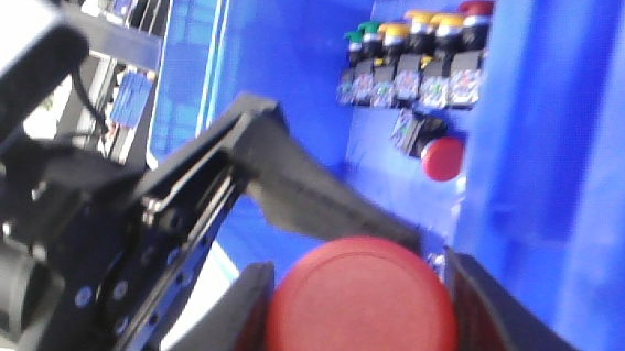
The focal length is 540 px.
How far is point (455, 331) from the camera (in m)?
0.102
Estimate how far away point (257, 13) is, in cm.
55.3
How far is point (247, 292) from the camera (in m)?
0.097
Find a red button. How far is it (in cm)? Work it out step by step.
Location: (364, 331)
Edges: (267, 332), (456, 332)
Size in pixels = 456 - 267 = 189 px
Real size: about 3.5 cm
Distance = focal length * real size / size in pixels = 540 * 3.5 / 189 = 10.0 cm
